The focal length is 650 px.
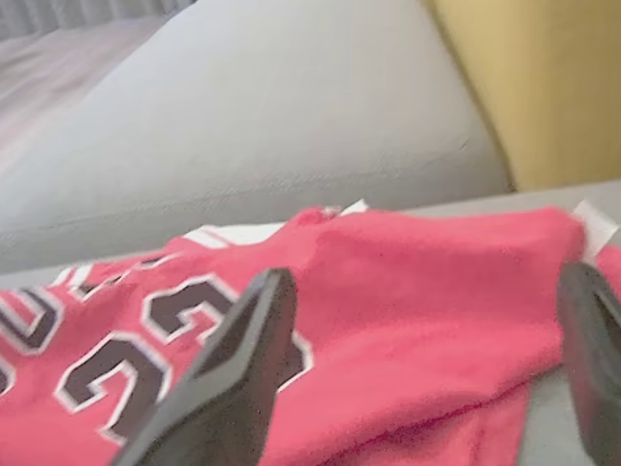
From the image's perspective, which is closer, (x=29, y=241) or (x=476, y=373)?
(x=476, y=373)

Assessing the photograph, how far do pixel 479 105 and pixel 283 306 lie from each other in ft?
2.419

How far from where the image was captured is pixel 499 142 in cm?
67.2

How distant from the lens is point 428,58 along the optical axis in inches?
33.33

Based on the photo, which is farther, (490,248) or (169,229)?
(169,229)

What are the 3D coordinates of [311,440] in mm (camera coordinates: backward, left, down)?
(-224, -1, 71)

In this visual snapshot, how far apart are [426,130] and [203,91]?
303 millimetres

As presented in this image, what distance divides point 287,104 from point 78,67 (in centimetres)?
240.7

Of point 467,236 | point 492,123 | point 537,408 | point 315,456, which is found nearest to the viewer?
point 315,456

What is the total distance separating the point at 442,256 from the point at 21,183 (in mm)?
558

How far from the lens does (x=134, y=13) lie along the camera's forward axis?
3777 mm

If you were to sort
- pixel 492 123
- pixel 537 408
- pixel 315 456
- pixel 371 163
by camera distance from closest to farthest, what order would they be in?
pixel 315 456, pixel 537 408, pixel 371 163, pixel 492 123

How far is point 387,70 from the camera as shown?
80.1 cm

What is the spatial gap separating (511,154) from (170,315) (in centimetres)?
43.9

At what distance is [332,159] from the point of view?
62.4cm

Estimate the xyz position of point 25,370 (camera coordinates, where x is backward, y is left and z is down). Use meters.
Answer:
(-0.293, 0.118, 0.058)

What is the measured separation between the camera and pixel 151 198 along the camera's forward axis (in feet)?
2.117

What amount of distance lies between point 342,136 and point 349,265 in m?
0.368

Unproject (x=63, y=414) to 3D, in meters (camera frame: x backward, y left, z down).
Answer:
(-0.271, 0.095, 0.071)

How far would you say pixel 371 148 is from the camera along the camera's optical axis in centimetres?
62.5

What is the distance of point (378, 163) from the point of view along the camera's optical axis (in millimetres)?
614

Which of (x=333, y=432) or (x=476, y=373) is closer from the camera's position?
(x=333, y=432)

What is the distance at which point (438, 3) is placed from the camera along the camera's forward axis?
1.197 m
